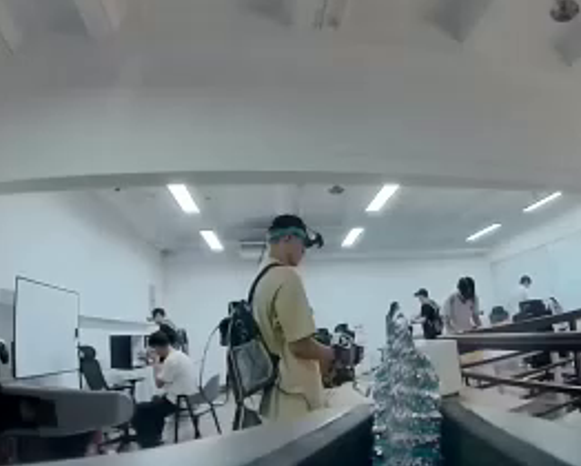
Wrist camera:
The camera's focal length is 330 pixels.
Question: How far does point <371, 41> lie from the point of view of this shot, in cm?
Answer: Close to 251.2 centimetres.

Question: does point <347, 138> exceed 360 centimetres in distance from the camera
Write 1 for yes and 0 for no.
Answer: 0

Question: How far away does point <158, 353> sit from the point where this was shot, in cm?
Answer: Estimated at 350.2 centimetres.

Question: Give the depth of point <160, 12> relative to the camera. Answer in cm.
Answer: 246.4 centimetres or so.

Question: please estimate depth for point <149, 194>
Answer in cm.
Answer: I'd estimate 526.0 centimetres.

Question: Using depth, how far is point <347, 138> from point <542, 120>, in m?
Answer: 1.946 metres

